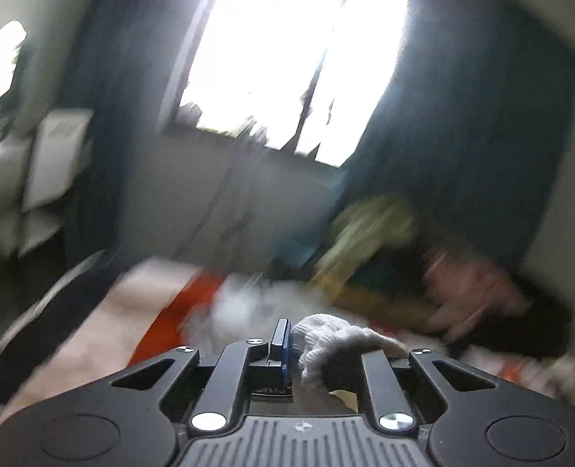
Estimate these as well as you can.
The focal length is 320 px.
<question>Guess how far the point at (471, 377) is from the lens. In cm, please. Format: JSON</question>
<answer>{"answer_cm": 7.1}</answer>
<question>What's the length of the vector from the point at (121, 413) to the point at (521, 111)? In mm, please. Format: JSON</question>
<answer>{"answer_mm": 2195}</answer>
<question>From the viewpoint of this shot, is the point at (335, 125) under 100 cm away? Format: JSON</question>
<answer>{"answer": false}</answer>
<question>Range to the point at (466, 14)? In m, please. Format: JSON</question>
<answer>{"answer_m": 1.330}</answer>
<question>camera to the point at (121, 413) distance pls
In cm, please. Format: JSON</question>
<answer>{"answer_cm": 5.6}</answer>
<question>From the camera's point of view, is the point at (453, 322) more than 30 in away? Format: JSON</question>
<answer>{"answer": true}</answer>
